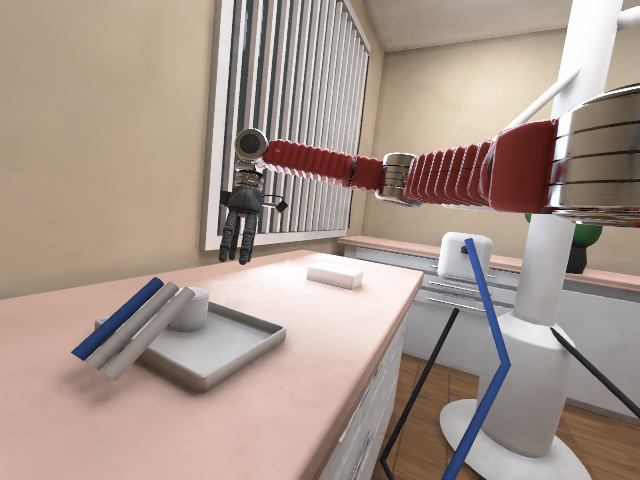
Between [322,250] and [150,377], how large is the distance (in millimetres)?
1997

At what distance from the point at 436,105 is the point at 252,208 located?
303.9 centimetres

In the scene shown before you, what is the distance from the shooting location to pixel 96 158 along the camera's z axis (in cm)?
82.8

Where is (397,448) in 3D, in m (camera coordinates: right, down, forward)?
(0.385, 1.035, 1.383)

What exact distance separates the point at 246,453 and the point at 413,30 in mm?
3448

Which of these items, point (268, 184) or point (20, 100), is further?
point (268, 184)

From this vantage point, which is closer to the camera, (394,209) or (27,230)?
(27,230)

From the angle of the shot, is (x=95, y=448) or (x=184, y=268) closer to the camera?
(x=95, y=448)

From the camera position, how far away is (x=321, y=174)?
0.582m

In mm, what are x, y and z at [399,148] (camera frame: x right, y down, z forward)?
(887, -1021, 3108)

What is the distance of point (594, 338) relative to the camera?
180.2 cm

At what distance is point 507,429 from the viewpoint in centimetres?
131.7

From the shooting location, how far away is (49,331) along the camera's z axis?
526 mm

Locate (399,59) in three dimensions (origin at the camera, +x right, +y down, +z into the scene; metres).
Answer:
(0.874, -1.984, 3.061)

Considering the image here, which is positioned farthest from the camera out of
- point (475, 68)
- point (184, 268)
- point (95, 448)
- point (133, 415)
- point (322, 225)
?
point (475, 68)

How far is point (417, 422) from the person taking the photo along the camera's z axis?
157.6cm

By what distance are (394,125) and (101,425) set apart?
335.0cm

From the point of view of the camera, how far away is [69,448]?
0.985 feet

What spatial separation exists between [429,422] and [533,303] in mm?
877

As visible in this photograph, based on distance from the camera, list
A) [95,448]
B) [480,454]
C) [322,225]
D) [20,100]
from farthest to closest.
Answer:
[322,225]
[480,454]
[20,100]
[95,448]

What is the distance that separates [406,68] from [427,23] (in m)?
0.471

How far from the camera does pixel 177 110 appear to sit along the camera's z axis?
1.034 metres

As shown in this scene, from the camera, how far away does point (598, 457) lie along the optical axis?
4.820 feet
